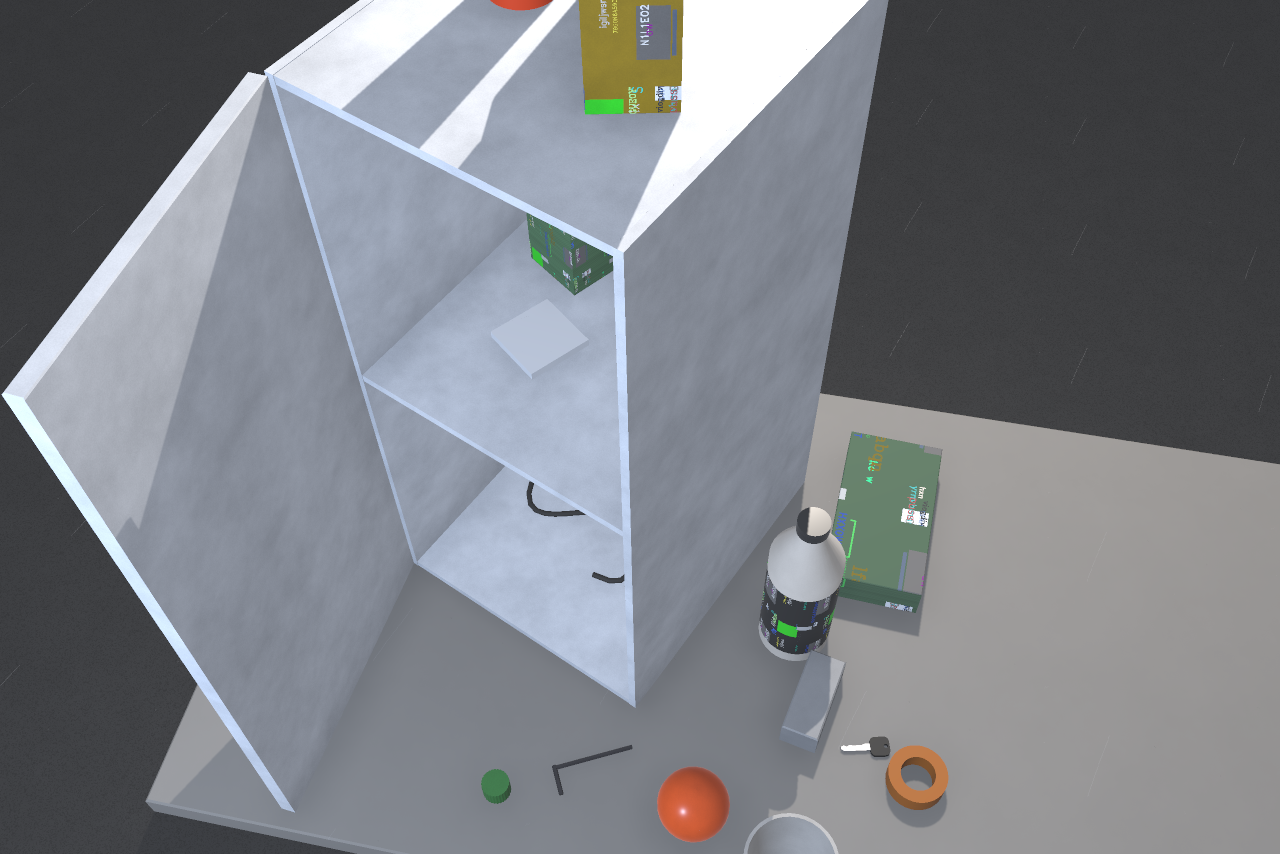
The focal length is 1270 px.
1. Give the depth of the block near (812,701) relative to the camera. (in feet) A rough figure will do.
4 ft.
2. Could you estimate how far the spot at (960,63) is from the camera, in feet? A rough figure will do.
10 ft.
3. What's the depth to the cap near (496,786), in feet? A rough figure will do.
4 ft.
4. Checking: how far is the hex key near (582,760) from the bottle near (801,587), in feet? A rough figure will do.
1 ft.
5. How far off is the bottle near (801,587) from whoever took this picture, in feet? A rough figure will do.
4 ft.
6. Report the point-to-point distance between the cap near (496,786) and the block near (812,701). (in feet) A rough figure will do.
1 ft.
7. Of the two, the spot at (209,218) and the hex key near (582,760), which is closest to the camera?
The spot at (209,218).
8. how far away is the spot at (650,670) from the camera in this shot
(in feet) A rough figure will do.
4 ft.
